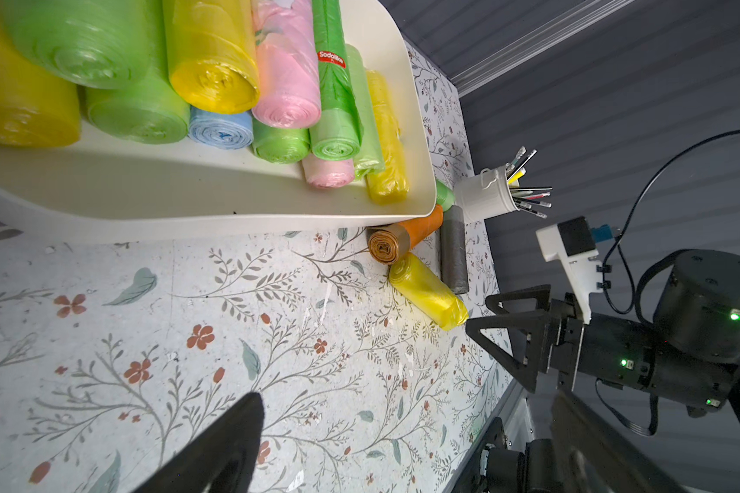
Question: A curtain is raised over the photo from its bottom edge. Which of the grey roll at (453, 228) or the paler green roll at (141, 112) gets covered first?
Answer: the grey roll

Question: For a time-of-flight sensor at the lens, would the grey roll at (453, 228) or the pink roll at (326, 174) return its echo later? Answer the pink roll at (326, 174) or the grey roll at (453, 228).
Answer: the grey roll

Question: If someone said the grey roll at (453, 228) is to the right of the paler green roll at (141, 112) in this photo, would they be wrong?
Answer: no

Question: Would rotating the camera to the right push the paler green roll at (141, 112) further from the centre of view?
Answer: yes

Question: If the image is rotated 180 degrees, which side of the pink roll at (326, 174) does the grey roll at (453, 228) end up on: right or left?
Answer: left

Question: Which edge of the pink roll at (326, 174), left or right as the camera sees it, should a person grab to hold it at the end farthest from the gripper?
Answer: left

